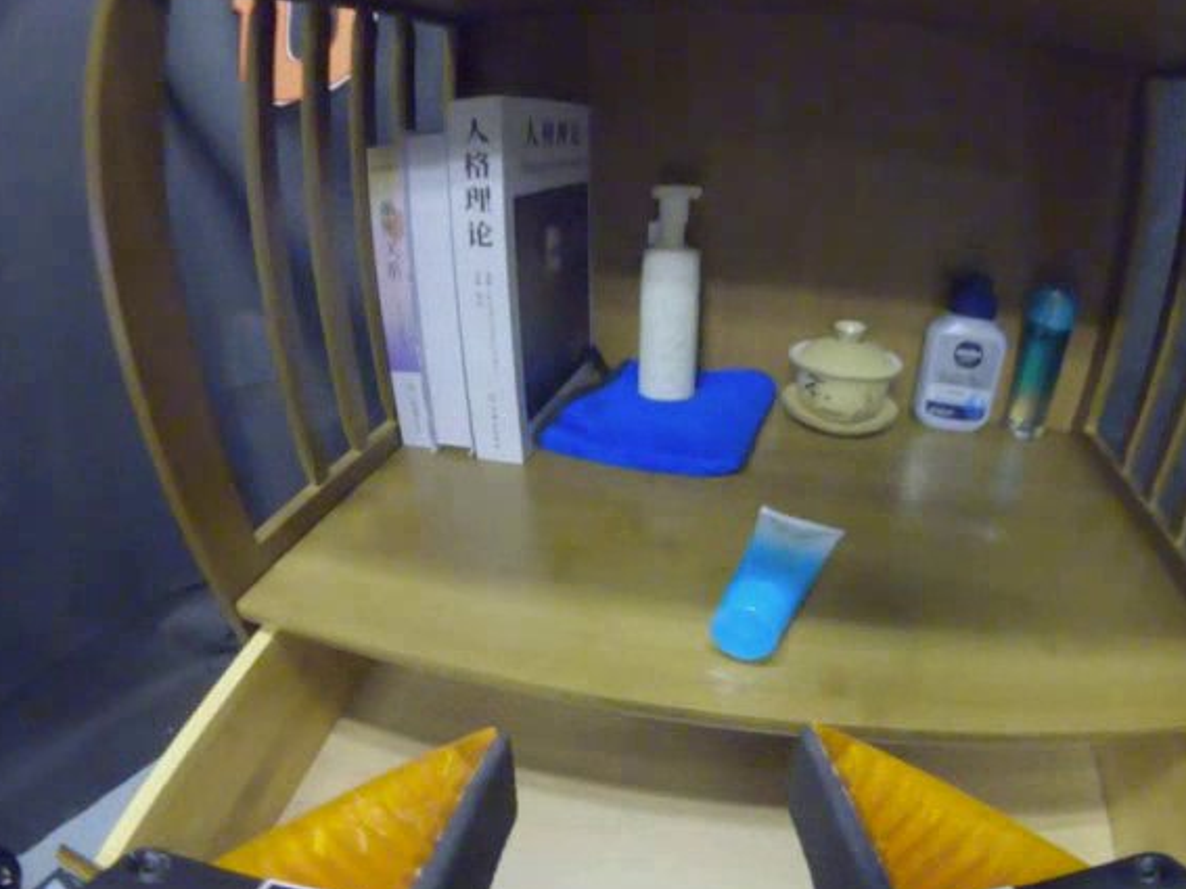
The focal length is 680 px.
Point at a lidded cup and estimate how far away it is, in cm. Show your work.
Position in the image: (844, 375)
Endpoints: (791, 373), (893, 383)
Size in pixels = √((893 − 791)² + (383 − 373)²) = 102 px
Actual size ≈ 7.2 cm
Distance = focal length × actual size ÷ size in pixels = 680 × 7.2 ÷ 102 = 48.0 cm
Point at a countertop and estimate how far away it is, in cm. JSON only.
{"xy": [990, 593], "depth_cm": 31.6}
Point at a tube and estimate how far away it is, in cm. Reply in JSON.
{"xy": [772, 584], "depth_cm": 28.8}
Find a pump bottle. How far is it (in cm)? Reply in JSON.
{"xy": [670, 295], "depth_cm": 47.5}
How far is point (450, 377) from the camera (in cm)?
41.7
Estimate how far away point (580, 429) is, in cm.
44.6
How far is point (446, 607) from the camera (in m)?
0.307
